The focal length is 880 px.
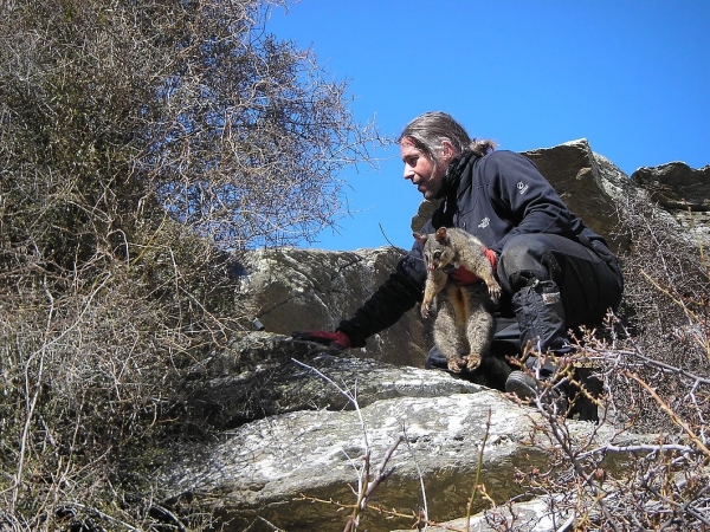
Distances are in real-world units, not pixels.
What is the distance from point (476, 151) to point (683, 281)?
2030mm

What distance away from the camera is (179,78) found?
556 centimetres

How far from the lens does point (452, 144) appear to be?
19.8 ft

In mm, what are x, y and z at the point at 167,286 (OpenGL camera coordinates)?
(-1017, -112, -4773)

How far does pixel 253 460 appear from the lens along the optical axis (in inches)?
177

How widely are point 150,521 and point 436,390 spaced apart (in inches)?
71.6

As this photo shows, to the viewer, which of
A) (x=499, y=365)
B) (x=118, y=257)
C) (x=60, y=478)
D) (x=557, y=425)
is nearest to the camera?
(x=557, y=425)

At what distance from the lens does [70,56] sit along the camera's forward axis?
5.33 metres

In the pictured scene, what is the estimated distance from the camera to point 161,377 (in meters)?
4.52

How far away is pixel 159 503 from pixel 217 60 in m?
3.01

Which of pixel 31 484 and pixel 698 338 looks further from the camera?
pixel 31 484

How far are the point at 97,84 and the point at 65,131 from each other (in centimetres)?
36

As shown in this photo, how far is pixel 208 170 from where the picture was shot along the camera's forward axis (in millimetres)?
5258

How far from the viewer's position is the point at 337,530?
4242 mm

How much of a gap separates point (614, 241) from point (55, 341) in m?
5.44

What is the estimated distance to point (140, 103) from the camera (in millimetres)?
5293

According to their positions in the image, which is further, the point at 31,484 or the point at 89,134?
the point at 89,134

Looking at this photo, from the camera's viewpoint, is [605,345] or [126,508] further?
[126,508]

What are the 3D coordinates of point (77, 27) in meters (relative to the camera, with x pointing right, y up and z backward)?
(-1.70, 1.46, -5.39)

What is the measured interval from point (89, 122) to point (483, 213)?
2549mm

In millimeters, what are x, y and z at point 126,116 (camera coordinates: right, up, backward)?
(-1368, 894, -5262)

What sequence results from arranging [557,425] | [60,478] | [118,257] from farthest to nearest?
[118,257], [60,478], [557,425]

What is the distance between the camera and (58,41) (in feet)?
17.5
